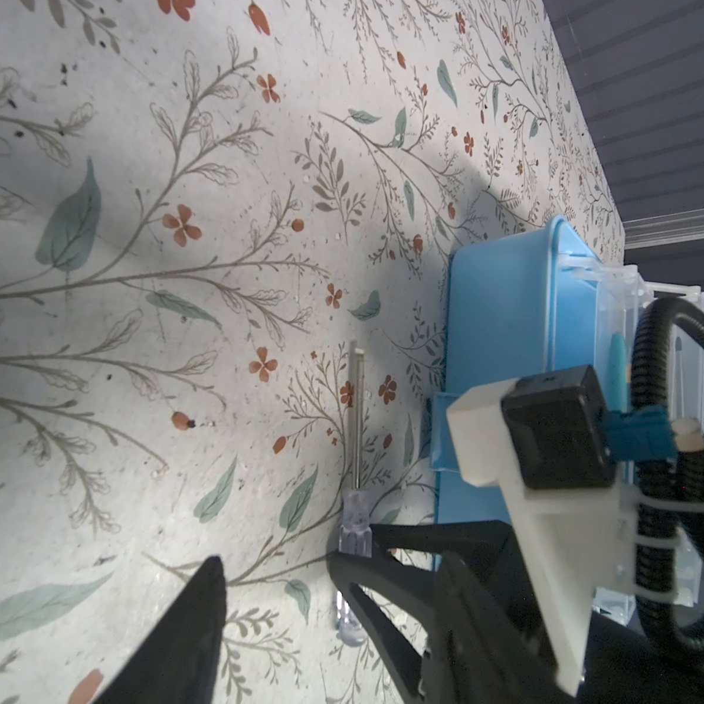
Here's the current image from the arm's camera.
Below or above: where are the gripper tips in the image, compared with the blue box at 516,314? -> Below.
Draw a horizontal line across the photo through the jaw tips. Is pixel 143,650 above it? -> No.
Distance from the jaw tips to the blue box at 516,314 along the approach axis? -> Roughly 169 mm.
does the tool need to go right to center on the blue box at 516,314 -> yes
